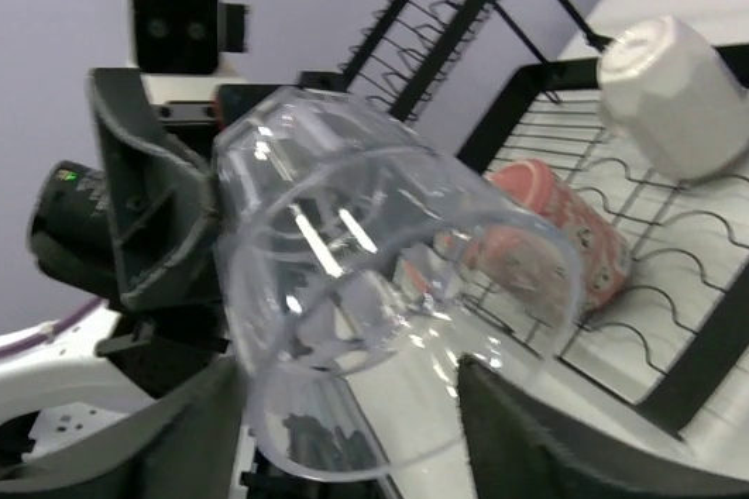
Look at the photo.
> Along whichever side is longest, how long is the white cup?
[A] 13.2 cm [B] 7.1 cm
A
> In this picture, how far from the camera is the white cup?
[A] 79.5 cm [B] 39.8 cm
B
